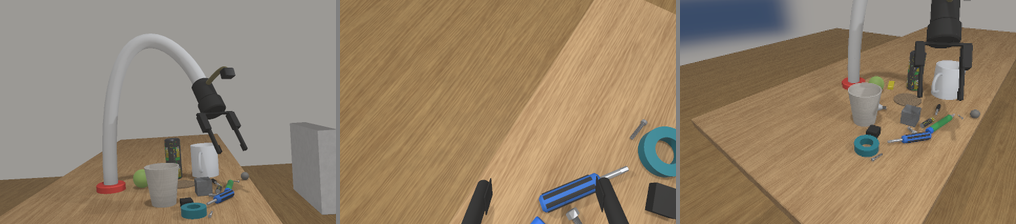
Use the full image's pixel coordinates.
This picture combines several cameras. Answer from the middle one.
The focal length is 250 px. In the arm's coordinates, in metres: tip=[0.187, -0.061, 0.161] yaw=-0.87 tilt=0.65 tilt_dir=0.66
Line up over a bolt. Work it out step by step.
Bolt: pixel (577, 221)
Where the gripper would land if lowered vertically: (540, 188)
Error right in the picture ≈ 0.039 m
Error up in the picture ≈ -0.036 m
Picture right, in the arm's axes = (cos(yaw), sin(yaw)) = (cos(-0.87), sin(-0.87)) = (0.645, -0.764)
Picture up, in the arm's axes = (-sin(yaw), cos(yaw)) = (0.764, 0.645)
Move = error right × picture right + error up × picture up = 0.039 × (0.645, -0.764) + (-0.036) × (0.764, 0.645) = (-0.002, -0.053) m
New position = tip + move = (0.187, -0.061) + (-0.002, -0.053) = (0.185, -0.114) m
Distance to move = √((-0.002)² + (-0.053)²) = 0.053 m
Lined up before moving (within 0.02 m)? 0.053 ≥ 0.02, so no
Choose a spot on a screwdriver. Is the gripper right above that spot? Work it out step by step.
Screwdriver: pixel (574, 190)
Where the gripper would land if lowered vertically: (540, 188)
Error right in the picture ≈ 0.036 m
Error up in the picture ≈ -0.003 m
Picture right, in the arm's axes = (cos(yaw), sin(yaw)) = (cos(-0.87), sin(-0.87)) = (0.645, -0.764)
Picture up, in the arm's axes = (-sin(yaw), cos(yaw)) = (0.764, 0.645)
Move = error right × picture right + error up × picture up = 0.036 × (0.645, -0.764) + (-0.003) × (0.764, 0.645) = (0.021, -0.029) m
New position = tip + move = (0.187, -0.061) + (0.021, -0.029) = (0.208, -0.090) m
Distance to move = √(0.021² + (-0.029)²) = 0.036 m
Lined up (within 0.02 m)? 0.036 ≥ 0.02, so no
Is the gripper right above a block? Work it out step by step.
Block: pixel (663, 200)
Where the gripper would land if lowered vertically: (540, 188)
Error right in the picture ≈ 0.135 m
Error up in the picture ≈ -0.016 m
Picture right, in the arm's axes = (cos(yaw), sin(yaw)) = (cos(-0.87), sin(-0.87)) = (0.645, -0.764)
Picture up, in the arm's axes = (-sin(yaw), cos(yaw)) = (0.764, 0.645)
Move = error right × picture right + error up × picture up = 0.135 × (0.645, -0.764) + (-0.016) × (0.764, 0.645) = (0.075, -0.113) m
New position = tip + move = (0.187, -0.061) + (0.075, -0.113) = (0.262, -0.174) m
Distance to move = √(0.075² + (-0.113)²) = 0.136 m
Lined up (within 0.02 m)? 0.136 ≥ 0.02, so no
